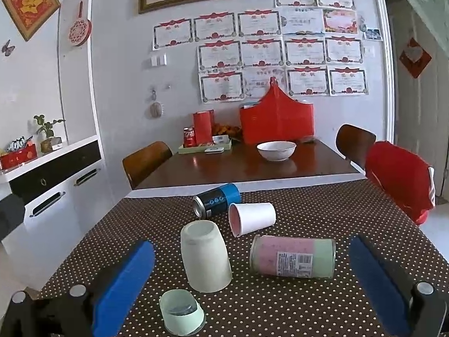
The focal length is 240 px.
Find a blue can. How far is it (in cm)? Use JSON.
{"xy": [217, 200], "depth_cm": 59.9}
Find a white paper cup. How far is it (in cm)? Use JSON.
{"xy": [252, 217], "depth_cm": 50.5}
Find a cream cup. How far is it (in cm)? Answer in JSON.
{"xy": [206, 257], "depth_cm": 34.7}
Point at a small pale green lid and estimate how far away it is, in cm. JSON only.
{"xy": [182, 312], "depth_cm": 27.6}
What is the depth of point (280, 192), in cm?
72.6
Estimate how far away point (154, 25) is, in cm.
134.3
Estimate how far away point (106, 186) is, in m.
1.648
